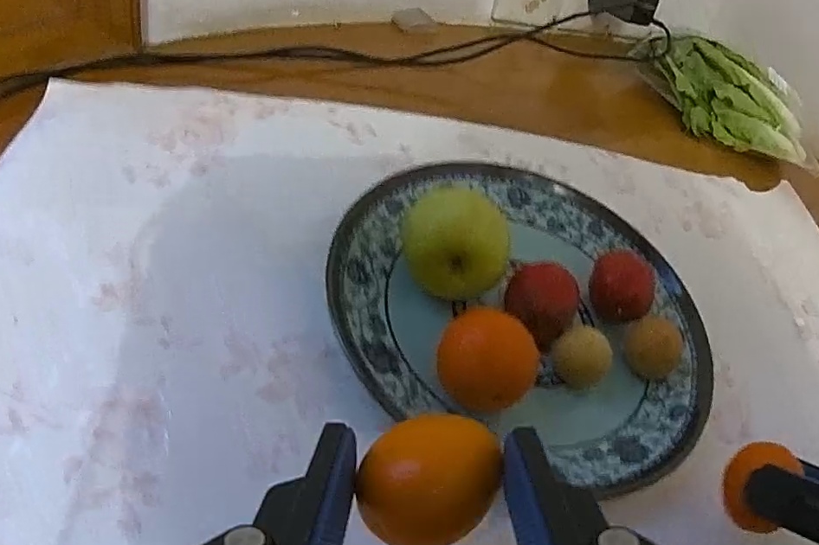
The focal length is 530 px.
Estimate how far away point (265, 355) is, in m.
0.188
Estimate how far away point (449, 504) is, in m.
0.110
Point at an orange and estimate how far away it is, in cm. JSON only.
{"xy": [428, 480], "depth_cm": 11.0}
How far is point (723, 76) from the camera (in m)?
0.448
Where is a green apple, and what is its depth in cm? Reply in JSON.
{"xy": [453, 239], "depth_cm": 19.5}
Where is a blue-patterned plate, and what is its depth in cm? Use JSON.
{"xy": [690, 406], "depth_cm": 20.3}
